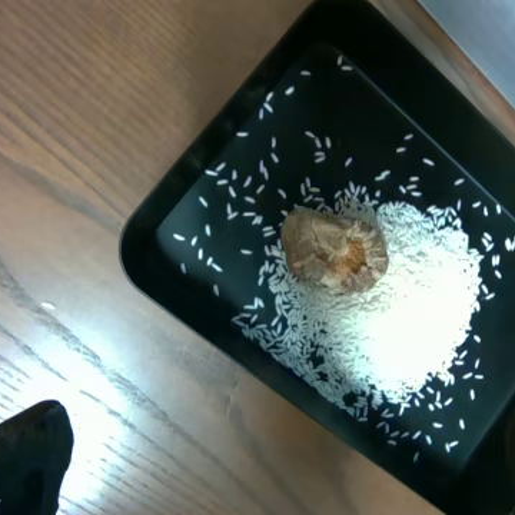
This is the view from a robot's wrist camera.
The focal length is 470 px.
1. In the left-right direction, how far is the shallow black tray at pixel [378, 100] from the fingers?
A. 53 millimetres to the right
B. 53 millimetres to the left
A
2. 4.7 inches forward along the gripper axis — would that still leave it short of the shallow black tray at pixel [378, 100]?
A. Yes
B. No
A
